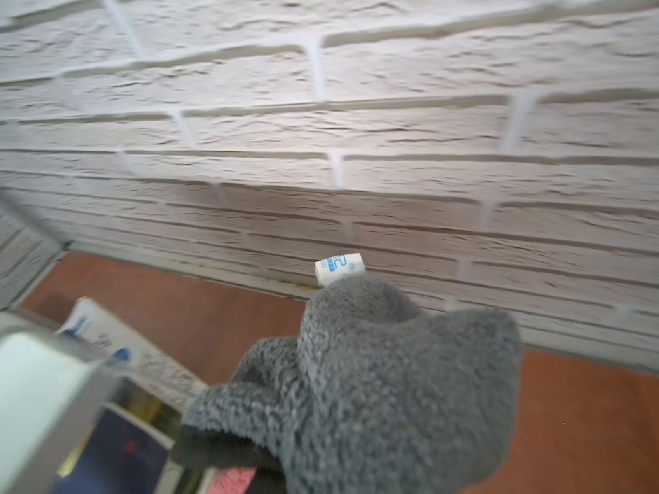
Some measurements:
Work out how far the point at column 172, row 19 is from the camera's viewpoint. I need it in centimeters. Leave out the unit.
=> 21.2
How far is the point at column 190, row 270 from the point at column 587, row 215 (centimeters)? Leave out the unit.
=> 60.4
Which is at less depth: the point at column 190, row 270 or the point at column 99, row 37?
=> point at column 99, row 37
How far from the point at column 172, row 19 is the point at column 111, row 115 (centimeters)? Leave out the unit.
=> 14.8
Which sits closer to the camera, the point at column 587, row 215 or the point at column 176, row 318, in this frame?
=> point at column 587, row 215
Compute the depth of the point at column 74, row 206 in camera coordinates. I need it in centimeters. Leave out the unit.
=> 50.7
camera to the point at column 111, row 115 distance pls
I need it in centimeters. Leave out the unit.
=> 29.8
